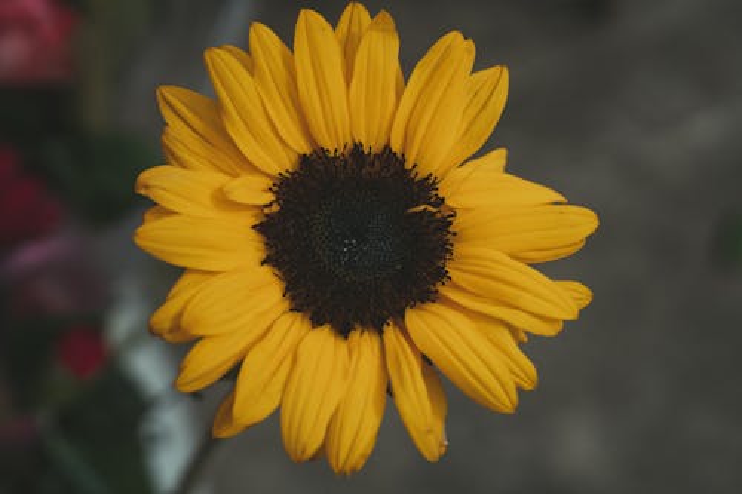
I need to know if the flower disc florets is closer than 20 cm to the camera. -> no
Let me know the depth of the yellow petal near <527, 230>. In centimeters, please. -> 41 cm
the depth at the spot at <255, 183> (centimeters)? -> 41 cm
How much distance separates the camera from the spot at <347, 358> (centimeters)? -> 41 cm
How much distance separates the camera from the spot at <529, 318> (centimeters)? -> 41 cm
